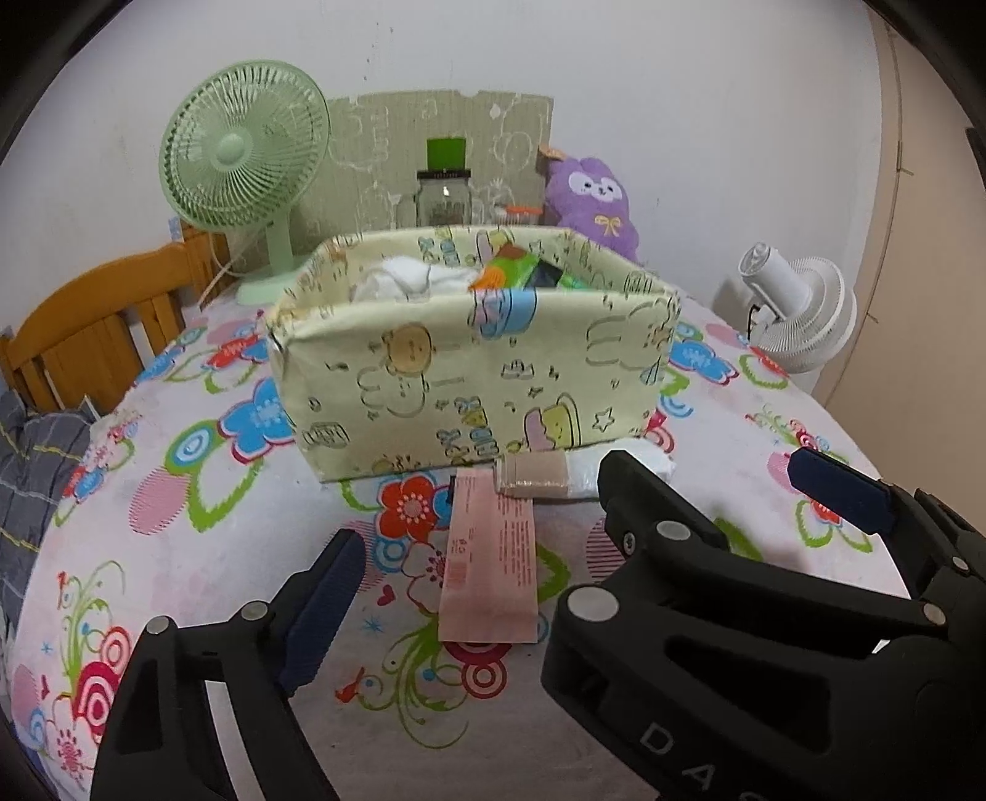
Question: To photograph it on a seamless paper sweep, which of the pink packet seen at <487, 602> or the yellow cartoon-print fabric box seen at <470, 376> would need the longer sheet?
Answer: The yellow cartoon-print fabric box.

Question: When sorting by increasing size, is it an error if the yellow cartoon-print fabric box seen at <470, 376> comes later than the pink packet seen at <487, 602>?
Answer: No.

